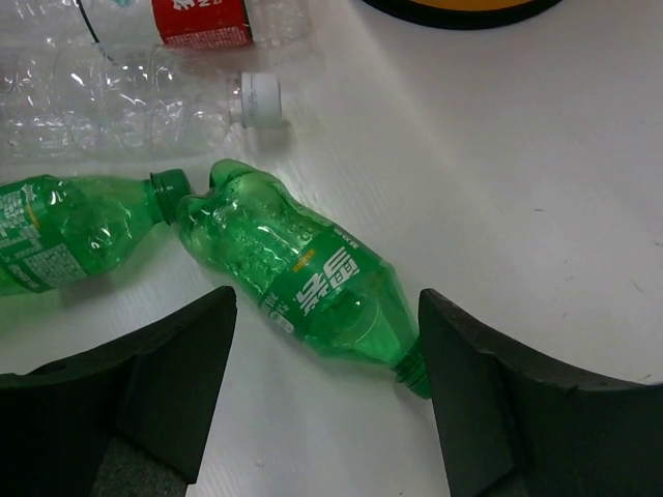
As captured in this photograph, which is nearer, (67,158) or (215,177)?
(215,177)

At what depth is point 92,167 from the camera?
0.258 m

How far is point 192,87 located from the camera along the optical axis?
0.274 metres

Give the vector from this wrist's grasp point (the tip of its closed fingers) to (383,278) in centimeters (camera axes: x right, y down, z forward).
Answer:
(2.7, -0.3, 5.3)

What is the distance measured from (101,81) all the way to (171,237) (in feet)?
0.402

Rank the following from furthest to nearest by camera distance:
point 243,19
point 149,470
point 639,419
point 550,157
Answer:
1. point 550,157
2. point 243,19
3. point 149,470
4. point 639,419

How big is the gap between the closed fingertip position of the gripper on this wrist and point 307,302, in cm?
4.2

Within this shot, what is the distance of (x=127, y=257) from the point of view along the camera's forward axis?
240 mm

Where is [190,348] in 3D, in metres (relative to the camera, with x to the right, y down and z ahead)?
(-0.040, 0.027, 0.108)

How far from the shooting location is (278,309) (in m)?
0.196

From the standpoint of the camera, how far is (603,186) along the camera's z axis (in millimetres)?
263

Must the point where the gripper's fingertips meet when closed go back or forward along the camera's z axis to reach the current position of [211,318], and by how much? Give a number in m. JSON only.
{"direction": "back", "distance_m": 0.024}

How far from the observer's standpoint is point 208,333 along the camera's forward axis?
0.123 metres

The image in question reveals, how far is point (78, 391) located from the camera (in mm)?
63

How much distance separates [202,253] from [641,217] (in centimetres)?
27.1

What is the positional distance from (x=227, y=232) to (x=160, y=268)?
72 millimetres

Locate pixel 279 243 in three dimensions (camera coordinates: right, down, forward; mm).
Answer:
(-29, -1, 195)

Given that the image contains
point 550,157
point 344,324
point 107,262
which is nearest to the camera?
point 344,324

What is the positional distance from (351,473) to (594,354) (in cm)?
15.8

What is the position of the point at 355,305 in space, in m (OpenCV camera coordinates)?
(0.007, 0.029, 0.195)

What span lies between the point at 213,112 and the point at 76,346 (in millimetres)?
167

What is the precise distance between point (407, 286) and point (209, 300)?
144mm

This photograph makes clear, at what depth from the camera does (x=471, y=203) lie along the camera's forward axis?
259 millimetres

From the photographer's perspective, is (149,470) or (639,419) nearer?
(639,419)

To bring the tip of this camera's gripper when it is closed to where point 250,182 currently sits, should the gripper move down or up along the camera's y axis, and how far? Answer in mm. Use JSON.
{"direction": "up", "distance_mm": 51}

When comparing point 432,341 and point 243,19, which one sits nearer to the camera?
point 432,341

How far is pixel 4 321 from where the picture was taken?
23.6 cm
